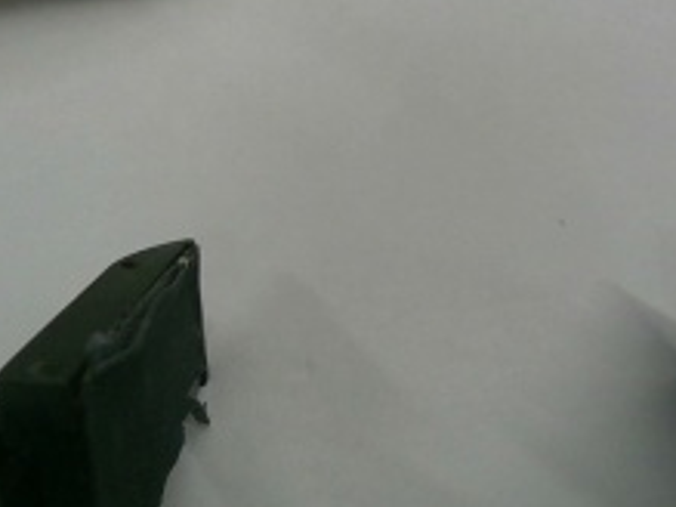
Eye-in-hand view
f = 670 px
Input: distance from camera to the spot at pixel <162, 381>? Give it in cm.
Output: 7.6
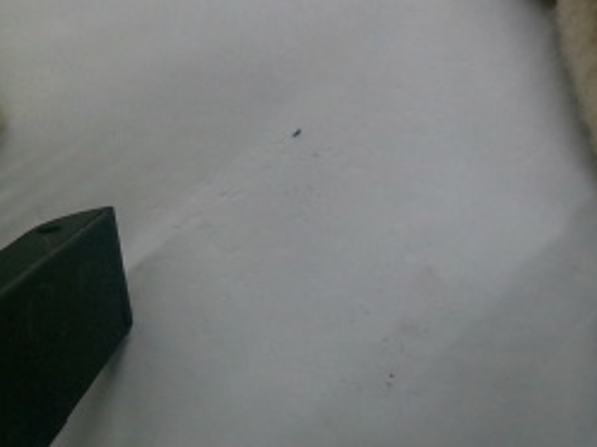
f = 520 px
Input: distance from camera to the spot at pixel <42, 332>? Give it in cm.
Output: 6.8
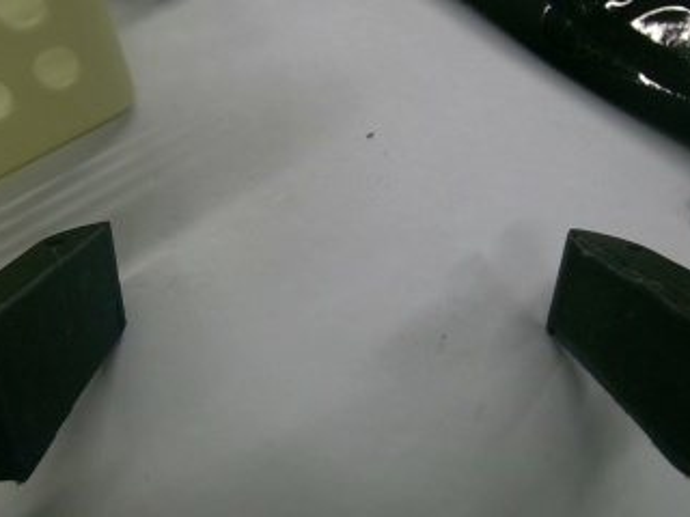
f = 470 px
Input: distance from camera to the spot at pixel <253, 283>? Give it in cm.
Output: 10.1
